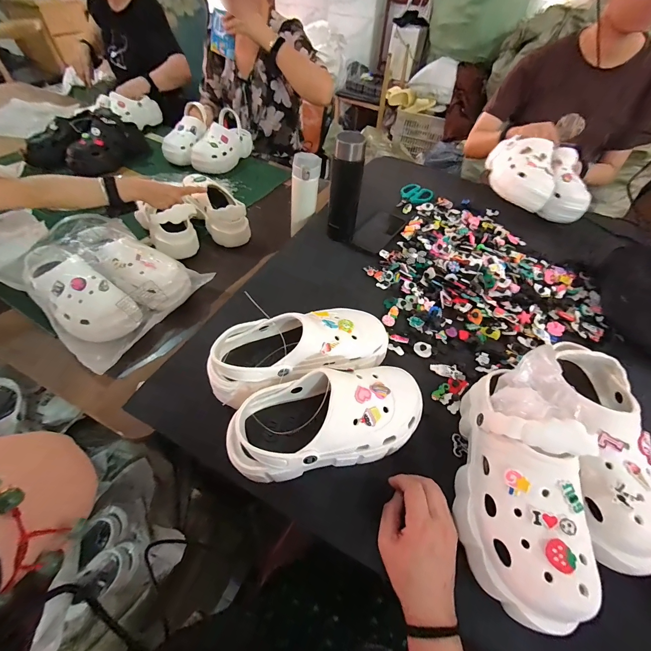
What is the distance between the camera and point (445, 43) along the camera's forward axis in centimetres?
209.9

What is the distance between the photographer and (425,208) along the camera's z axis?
31.42 inches

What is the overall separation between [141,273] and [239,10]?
2.951 feet

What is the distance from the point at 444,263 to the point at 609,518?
0.461 meters

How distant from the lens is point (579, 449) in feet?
1.056

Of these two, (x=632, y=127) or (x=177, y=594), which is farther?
(x=632, y=127)

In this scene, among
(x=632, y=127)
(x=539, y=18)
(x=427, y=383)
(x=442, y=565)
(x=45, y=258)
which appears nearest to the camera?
(x=442, y=565)

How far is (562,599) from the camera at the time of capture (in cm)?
28.1

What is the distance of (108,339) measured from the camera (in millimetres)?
590

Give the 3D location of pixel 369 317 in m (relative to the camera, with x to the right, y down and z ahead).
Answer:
(0.069, -0.012, 0.484)

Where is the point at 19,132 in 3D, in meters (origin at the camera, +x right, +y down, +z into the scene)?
(-1.195, -0.755, 1.211)

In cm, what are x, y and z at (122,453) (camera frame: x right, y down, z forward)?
(-50.8, 32.1, 77.5)

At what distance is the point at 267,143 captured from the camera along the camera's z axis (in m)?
1.266

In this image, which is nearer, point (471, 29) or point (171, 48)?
point (171, 48)

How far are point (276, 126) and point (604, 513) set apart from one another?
1.412m

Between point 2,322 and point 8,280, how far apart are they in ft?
0.315

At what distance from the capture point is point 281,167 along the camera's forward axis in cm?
116.0

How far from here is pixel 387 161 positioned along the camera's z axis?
976mm

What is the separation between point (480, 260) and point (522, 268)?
90 millimetres

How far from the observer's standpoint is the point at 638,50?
0.786 metres

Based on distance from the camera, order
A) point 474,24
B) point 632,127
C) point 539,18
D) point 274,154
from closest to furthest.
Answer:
point 632,127
point 274,154
point 539,18
point 474,24

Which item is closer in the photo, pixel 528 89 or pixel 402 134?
pixel 528 89

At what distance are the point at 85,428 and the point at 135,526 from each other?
25.7 centimetres
